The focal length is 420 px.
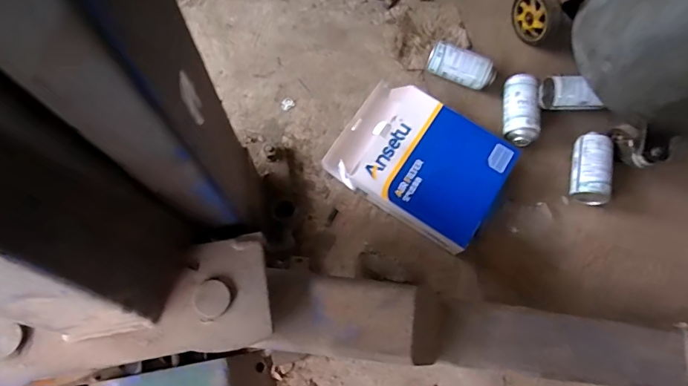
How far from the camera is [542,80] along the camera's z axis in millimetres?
852

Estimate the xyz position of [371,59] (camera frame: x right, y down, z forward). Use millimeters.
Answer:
(58, -278, 872)

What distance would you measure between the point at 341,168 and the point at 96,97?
0.57 metres

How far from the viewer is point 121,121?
26.0cm

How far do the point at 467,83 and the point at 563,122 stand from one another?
211mm

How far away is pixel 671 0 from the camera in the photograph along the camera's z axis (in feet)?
1.95

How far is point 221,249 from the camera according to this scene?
1.696ft

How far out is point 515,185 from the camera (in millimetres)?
828

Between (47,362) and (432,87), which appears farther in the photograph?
(432,87)

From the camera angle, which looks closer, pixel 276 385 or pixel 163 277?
pixel 163 277

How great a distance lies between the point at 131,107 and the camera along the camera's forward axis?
0.25 metres

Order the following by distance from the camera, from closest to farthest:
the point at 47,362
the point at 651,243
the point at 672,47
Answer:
the point at 47,362, the point at 672,47, the point at 651,243

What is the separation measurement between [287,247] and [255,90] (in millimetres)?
359

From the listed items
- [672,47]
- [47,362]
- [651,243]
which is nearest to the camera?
[47,362]

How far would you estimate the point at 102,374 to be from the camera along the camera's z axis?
0.66m

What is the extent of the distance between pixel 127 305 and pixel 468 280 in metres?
0.55

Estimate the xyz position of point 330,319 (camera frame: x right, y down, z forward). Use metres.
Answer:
(-0.017, 0.160, 0.533)

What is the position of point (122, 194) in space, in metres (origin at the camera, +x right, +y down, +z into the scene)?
(-0.202, 0.002, 0.384)

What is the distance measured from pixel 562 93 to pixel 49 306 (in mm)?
870

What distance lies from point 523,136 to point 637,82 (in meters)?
0.19

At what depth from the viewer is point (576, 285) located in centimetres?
76.7

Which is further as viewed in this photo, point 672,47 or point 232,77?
point 232,77

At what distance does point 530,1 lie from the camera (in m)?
0.84
